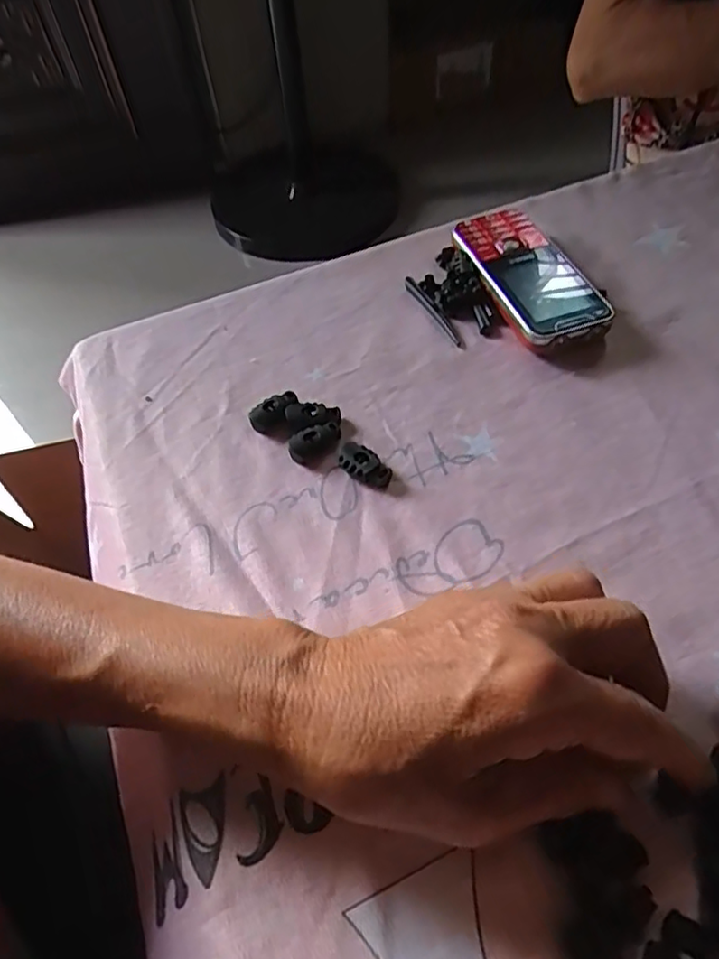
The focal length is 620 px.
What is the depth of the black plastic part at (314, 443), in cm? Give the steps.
Edges: (290, 456), (341, 430)
Real span across the line of sight ≈ 3.0 cm
Apparent span = sqrt((341 - 290)^2 + (456 - 430)^2) = 57 px
Depth = focal length * real span / apparent span = 620 * 3.0 / 57 = 32.6 cm
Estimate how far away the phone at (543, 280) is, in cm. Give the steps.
Edges: (486, 212), (586, 339)
Real span across the line of sight ≈ 10.0 cm
Apparent span = sqrt((586 - 486)^2 + (339 - 212)^2) = 162 px
Depth = focal length * real span / apparent span = 620 * 10.0 / 162 = 38.3 cm
